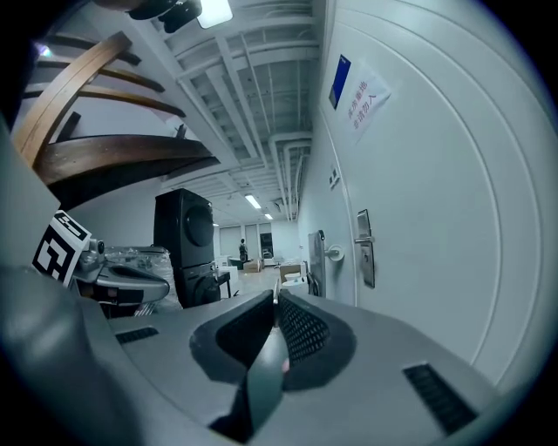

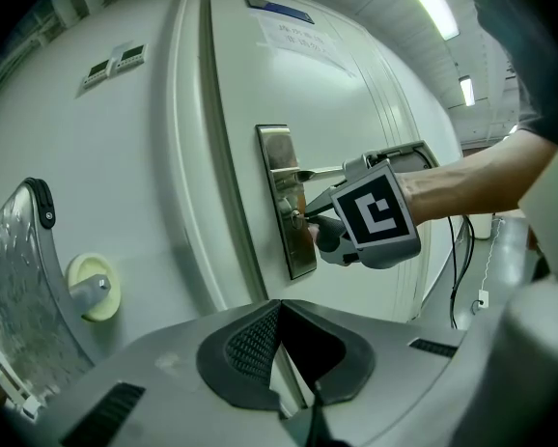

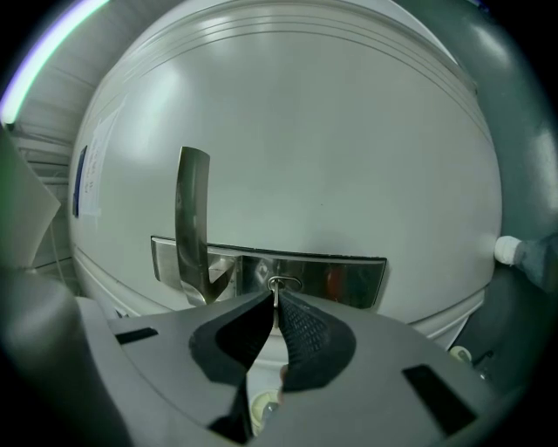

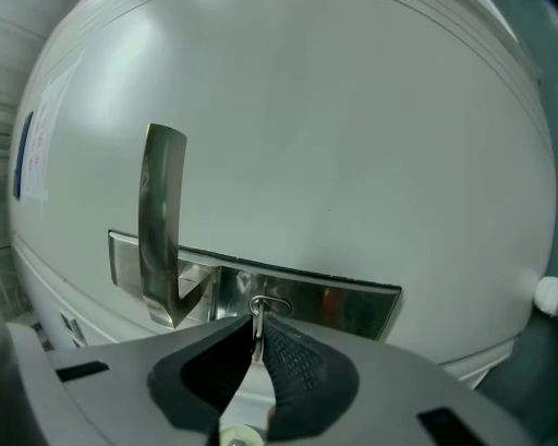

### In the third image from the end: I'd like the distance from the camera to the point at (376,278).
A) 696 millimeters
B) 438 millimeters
B) 438 millimeters

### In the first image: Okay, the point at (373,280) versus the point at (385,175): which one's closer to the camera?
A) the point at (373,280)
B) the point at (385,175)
B) the point at (385,175)

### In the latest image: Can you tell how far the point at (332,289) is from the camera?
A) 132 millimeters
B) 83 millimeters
A) 132 millimeters

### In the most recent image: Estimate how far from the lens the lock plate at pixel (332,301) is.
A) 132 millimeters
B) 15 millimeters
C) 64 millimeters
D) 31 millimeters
A) 132 millimeters

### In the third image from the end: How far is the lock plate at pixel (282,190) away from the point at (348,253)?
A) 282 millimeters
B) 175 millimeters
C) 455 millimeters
B) 175 millimeters

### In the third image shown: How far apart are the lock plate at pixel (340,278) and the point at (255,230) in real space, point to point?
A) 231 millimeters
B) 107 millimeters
B) 107 millimeters

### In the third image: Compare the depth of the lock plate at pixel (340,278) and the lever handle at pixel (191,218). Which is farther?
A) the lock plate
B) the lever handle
A) the lock plate

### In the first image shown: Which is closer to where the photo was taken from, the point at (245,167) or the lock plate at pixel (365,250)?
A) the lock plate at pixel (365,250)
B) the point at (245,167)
A) the lock plate at pixel (365,250)

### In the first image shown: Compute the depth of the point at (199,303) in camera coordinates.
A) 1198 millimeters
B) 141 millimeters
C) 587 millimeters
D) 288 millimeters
A) 1198 millimeters

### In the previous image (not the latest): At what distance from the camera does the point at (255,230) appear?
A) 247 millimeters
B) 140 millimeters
B) 140 millimeters

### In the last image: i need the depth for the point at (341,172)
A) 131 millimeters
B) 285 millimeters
A) 131 millimeters

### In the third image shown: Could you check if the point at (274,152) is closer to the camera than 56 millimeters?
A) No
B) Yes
A) No

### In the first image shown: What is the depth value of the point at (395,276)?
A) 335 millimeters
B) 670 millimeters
A) 335 millimeters

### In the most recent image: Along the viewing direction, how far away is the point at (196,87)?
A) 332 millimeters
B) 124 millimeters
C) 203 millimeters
B) 124 millimeters

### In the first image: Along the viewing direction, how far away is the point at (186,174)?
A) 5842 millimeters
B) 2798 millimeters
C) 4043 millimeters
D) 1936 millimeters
D) 1936 millimeters

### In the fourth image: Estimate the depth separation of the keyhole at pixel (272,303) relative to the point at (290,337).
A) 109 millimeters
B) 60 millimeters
B) 60 millimeters

